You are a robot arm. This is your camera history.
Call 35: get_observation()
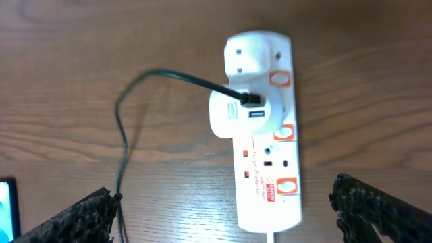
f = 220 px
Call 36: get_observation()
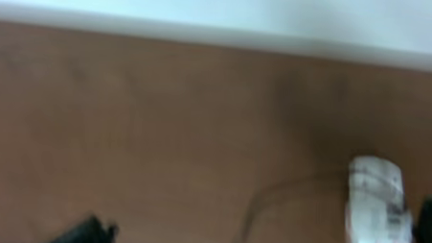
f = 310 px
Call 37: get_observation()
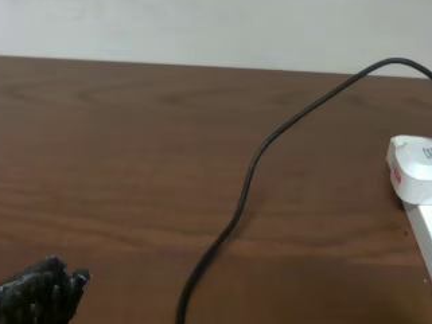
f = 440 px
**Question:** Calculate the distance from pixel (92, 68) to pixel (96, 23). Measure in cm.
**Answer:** 6.1 cm

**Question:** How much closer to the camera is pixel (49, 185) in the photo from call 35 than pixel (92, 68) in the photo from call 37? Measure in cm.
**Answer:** 28.9 cm

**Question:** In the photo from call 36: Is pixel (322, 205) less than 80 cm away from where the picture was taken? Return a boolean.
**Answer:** true

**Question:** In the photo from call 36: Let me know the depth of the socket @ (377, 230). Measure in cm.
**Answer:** 32.9 cm

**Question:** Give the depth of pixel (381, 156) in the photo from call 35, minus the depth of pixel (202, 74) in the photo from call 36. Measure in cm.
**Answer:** -28.0 cm

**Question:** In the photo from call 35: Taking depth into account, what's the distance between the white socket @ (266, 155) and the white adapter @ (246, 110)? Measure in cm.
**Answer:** 5.8 cm

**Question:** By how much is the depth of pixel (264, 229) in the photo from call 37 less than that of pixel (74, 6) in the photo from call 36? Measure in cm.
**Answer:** 21.0 cm

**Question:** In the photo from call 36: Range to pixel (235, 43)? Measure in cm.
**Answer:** 52.4 cm

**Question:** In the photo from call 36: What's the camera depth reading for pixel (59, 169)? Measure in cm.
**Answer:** 44.5 cm

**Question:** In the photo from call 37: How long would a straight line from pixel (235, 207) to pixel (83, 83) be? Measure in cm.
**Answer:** 31.5 cm

